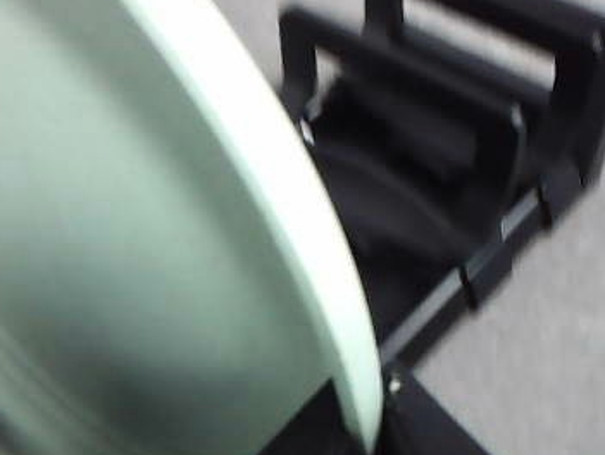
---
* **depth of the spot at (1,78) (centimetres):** 13.8
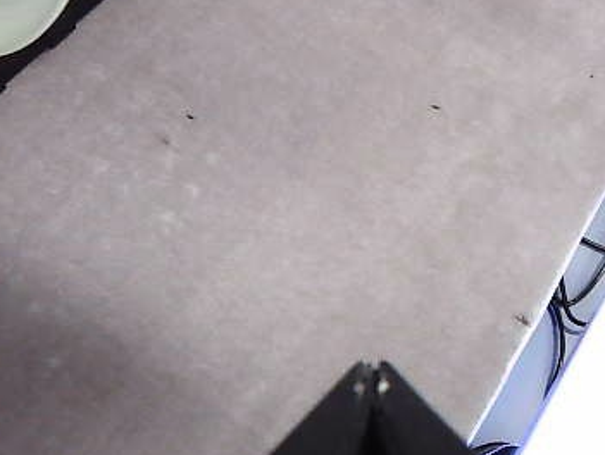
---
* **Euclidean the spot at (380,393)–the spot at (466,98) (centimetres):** 44.4
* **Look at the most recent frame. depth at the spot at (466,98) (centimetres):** 53.3
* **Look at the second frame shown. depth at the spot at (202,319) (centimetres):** 44.7
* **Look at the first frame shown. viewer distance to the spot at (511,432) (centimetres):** 25.3
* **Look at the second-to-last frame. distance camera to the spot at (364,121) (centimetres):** 32.8
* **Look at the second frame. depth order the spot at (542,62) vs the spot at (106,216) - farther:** spot at (542,62)
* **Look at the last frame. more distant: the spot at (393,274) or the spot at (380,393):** spot at (393,274)
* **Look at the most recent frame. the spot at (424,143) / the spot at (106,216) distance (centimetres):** 20.6
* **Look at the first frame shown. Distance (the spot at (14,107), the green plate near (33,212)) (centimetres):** 2.1
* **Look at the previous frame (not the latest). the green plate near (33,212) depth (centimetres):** 15.1
